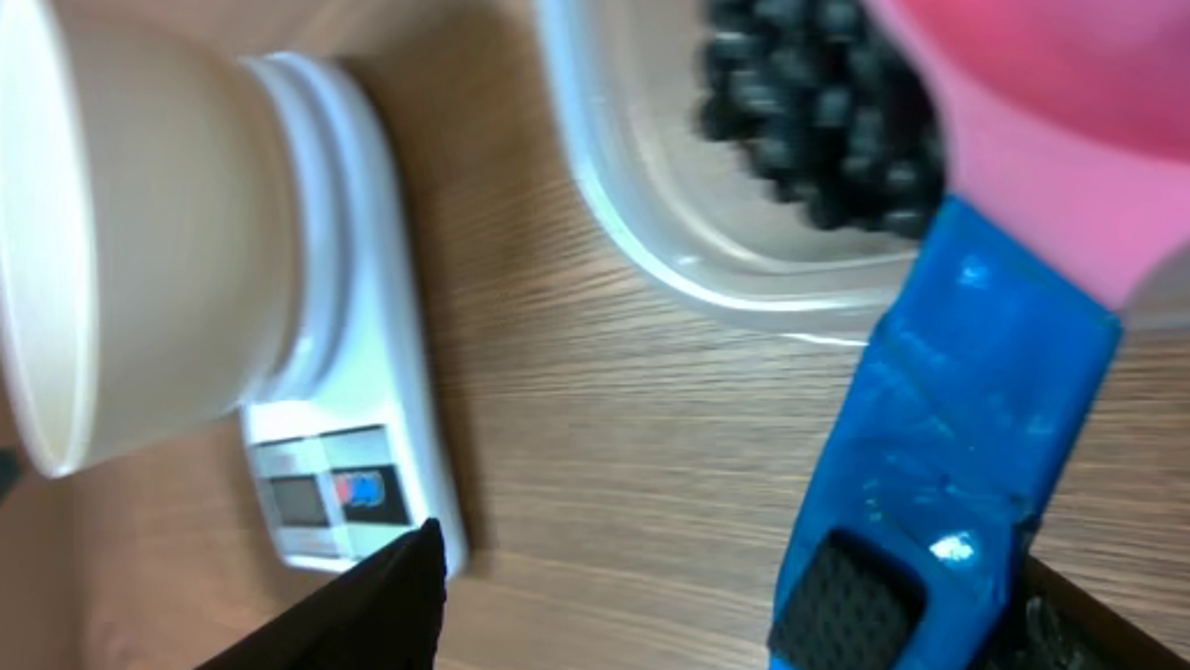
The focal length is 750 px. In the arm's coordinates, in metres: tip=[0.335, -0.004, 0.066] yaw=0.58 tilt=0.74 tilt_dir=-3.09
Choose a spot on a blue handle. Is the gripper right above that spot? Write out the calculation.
Blue handle: pixel (988, 353)
Going straight down, the gripper lands at: (944, 440)
Error right in the image ≈ 0.034 m
Error up in the image ≈ 0.032 m
Image right, in the arm's axes = (cos(yaw), sin(yaw)) = (cos(0.58), sin(0.58)) = (0.836, 0.548)
Image up, in the arm's axes = (-sin(yaw), cos(yaw)) = (-0.548, 0.836)
Move = error right * image right + error up * image up = 0.034 * (0.836, 0.548) + 0.032 * (-0.548, 0.836) = (0.011, 0.045) m
New position = tip + move = (0.335, -0.004) + (0.011, 0.045) = (0.346, 0.041) m
Length of the move = sqrt(0.011^2 + 0.045^2) = 0.046 m
Lined up (within 0.02 m)? 0.046 >= 0.02, so no
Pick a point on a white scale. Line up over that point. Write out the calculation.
White scale: pixel (344, 457)
Going straight down, the gripper lands at: (944, 440)
Error right in the image ≈ -0.235 m
Error up in the image ≈ -0.045 m
Image right, in the arm's axes = (cos(yaw), sin(yaw)) = (cos(0.58), sin(0.58)) = (0.836, 0.548)
Image up, in the arm's axes = (-sin(yaw), cos(yaw)) = (-0.548, 0.836)
Move = error right * image right + error up * image up = -0.235 * (0.836, 0.548) + (-0.045) * (-0.548, 0.836) = (-0.172, -0.166) m
New position = tip + move = (0.335, -0.004) + (-0.172, -0.166) = (0.163, -0.170) m
Length of the move = sqrt((-0.172)^2 + (-0.166)^2) = 0.239 m
Lined up to begin with (within 0.02 m)? 0.239 >= 0.02, so no
